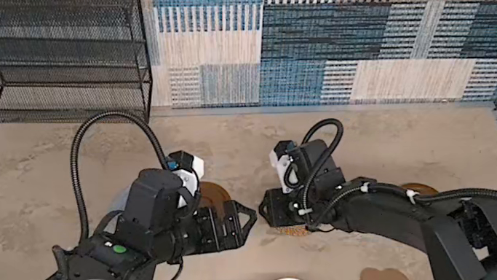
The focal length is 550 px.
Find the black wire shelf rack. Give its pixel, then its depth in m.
(37, 39), 1.113 m
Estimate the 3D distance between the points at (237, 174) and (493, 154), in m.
0.535
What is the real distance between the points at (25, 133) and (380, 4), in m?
0.797
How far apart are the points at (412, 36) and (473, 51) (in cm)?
14.2
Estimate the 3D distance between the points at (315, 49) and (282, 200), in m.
0.379
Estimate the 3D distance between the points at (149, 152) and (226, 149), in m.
0.423
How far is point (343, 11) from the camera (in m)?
1.085
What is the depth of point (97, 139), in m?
1.186
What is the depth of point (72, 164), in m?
0.719
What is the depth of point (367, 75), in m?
1.212
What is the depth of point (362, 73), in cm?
121.1
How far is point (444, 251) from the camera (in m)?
0.569
